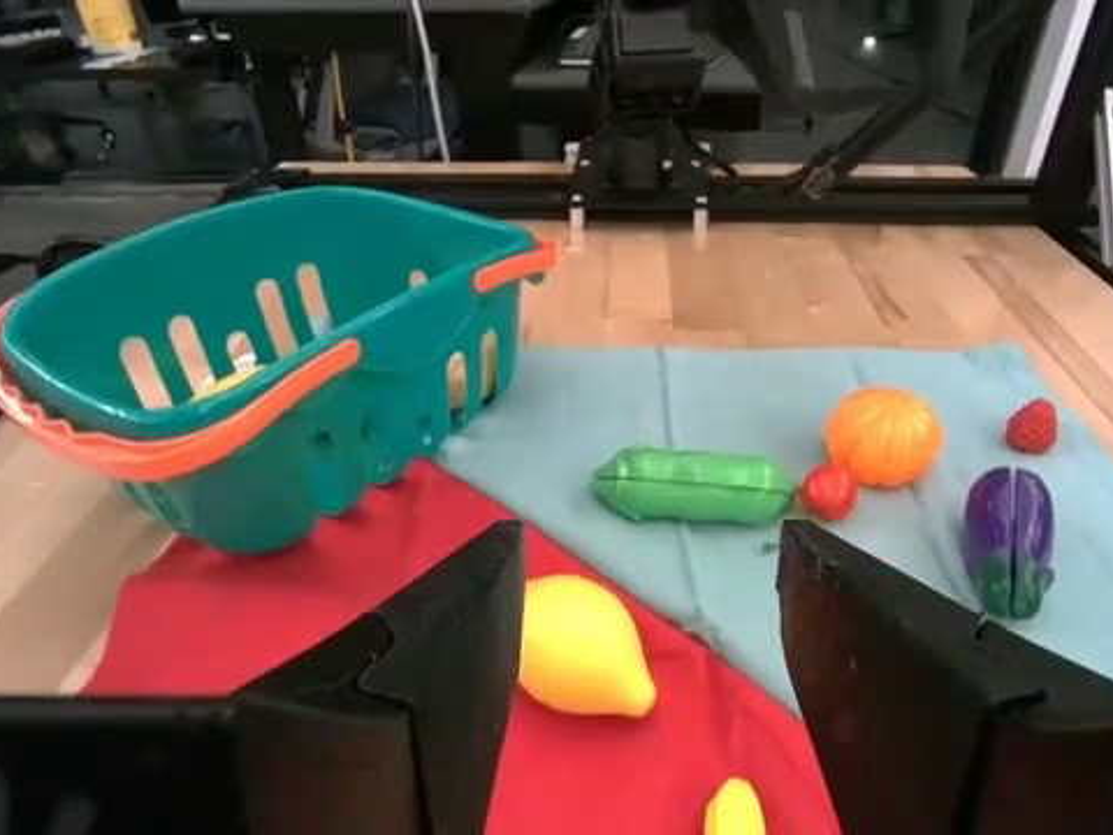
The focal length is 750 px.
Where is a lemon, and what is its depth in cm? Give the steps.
Pixel: (583, 664)
Edge pixels: (586, 715), (592, 581)
Apparent span = sqrt((592 - 586)**2 + (715 - 581)**2) = 134 px
Real span ~ 4.3 cm
Depth = focal length * real span / apparent span = 750 * 4.3 / 134 = 24.1 cm
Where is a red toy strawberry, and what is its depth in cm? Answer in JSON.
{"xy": [1030, 437], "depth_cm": 37.2}
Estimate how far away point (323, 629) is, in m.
0.283
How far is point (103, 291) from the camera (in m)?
0.347
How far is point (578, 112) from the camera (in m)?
0.900
